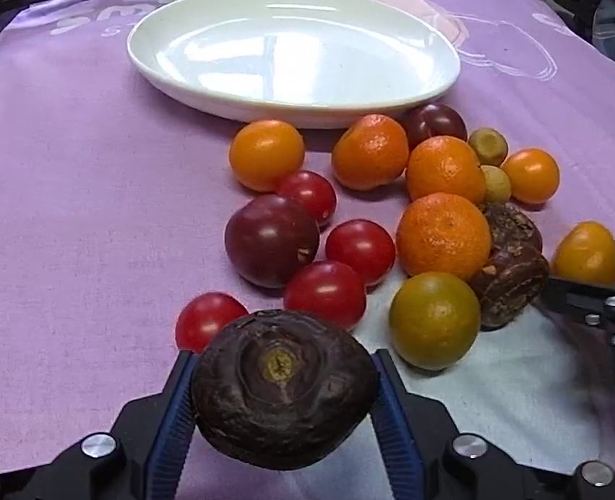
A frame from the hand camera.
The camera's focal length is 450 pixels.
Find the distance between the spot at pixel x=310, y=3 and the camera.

0.394 m

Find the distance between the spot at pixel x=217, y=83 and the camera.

0.300 m

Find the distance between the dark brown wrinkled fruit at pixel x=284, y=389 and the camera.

0.100 m

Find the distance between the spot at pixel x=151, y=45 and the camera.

0.311 m

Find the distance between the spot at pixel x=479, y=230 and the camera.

0.187 m

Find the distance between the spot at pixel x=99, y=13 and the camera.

0.397 m

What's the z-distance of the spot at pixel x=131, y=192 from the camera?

0.227 m

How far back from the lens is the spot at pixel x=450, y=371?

0.177 m

